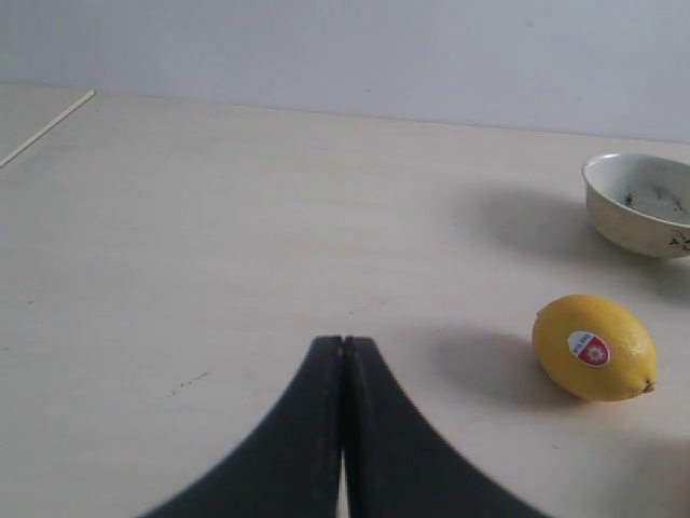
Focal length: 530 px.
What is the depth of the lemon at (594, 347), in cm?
30.4
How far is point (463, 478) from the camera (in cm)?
6.7
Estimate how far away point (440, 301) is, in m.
0.394
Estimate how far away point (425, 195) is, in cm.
52.0
